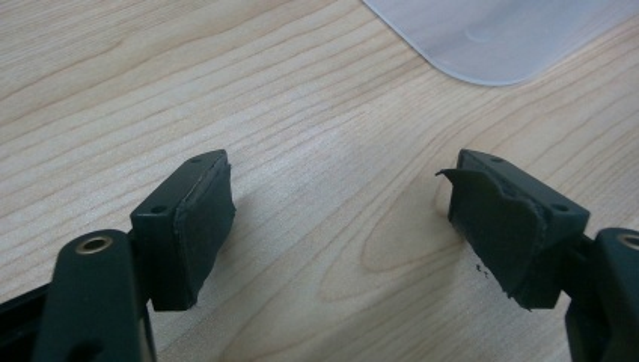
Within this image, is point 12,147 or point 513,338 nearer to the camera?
point 513,338

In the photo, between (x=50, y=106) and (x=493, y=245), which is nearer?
(x=493, y=245)

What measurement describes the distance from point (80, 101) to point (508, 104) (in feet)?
0.55

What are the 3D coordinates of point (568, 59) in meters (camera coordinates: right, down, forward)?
(0.107, -0.052, 0.139)

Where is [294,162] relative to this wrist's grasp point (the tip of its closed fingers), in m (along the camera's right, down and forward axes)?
(-0.019, -0.009, 0.006)

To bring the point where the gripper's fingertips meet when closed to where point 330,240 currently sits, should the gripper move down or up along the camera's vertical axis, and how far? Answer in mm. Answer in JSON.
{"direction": "down", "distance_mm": 17}

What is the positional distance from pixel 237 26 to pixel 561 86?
13.9 cm

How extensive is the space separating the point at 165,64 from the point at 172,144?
3.9 cm

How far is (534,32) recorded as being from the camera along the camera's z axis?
14.4 centimetres

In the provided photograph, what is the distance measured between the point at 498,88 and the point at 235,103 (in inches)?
4.15

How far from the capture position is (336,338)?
0.09 metres

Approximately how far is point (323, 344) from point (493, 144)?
9.3 centimetres

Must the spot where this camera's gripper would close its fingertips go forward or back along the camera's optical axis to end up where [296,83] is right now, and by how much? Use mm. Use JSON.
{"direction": "forward", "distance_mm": 19}

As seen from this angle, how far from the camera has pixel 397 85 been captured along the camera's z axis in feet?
0.43

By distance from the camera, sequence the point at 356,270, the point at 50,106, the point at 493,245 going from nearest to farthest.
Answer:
1. the point at 493,245
2. the point at 356,270
3. the point at 50,106

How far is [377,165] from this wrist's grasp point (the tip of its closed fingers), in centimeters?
1.4

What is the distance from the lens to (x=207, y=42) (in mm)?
139

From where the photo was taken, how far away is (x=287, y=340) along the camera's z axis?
9.4 centimetres

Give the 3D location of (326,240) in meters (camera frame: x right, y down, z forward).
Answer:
(0.002, 0.019, 0.106)

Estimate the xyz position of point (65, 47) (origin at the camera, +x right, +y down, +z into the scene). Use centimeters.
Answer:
(-10.7, -5.6, 13.6)

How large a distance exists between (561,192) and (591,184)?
12mm

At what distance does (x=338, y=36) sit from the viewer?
0.14 meters

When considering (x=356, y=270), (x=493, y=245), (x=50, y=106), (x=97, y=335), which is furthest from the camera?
(x=50, y=106)

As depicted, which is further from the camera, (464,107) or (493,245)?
(464,107)

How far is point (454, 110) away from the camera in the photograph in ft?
0.42

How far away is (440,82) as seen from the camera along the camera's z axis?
0.13 meters

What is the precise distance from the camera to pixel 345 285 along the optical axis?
100mm
